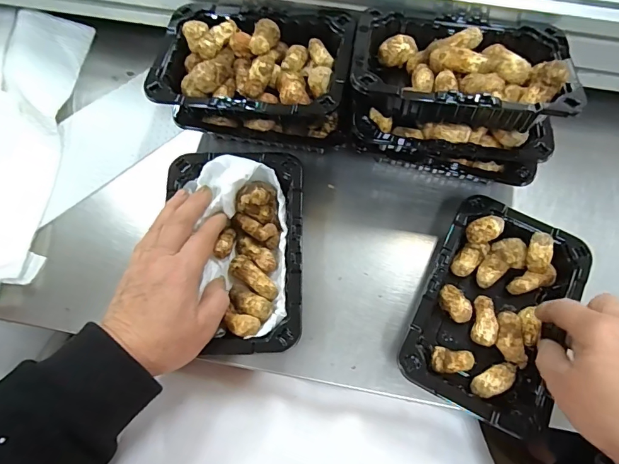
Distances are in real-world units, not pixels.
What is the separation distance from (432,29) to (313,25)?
0.117 m

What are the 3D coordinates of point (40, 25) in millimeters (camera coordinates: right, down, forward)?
(-321, -248, 510)

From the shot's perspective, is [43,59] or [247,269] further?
[43,59]

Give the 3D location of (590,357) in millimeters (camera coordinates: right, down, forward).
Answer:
(182, 81, 252)

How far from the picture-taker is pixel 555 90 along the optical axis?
0.327 m

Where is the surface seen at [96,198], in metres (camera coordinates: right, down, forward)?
(-0.222, -0.035, 0.439)

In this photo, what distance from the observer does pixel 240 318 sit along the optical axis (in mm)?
343

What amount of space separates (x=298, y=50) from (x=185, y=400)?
35.3 cm

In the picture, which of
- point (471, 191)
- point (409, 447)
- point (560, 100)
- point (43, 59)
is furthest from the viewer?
point (43, 59)

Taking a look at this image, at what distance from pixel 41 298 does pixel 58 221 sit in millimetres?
77

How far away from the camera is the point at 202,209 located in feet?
1.211

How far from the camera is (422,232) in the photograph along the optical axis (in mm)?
412

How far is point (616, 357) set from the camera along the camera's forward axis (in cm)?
24.4

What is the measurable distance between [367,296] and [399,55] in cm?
23.1

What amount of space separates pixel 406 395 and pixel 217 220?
0.761 feet

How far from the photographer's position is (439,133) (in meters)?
0.372

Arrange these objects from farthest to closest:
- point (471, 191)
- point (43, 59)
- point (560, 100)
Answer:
point (43, 59) > point (471, 191) > point (560, 100)

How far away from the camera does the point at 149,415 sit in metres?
0.364

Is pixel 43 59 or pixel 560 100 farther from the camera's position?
pixel 43 59

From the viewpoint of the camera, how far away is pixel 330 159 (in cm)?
45.7

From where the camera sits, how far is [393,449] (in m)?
0.357

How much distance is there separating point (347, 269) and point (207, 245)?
135mm

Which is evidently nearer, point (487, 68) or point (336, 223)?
point (487, 68)
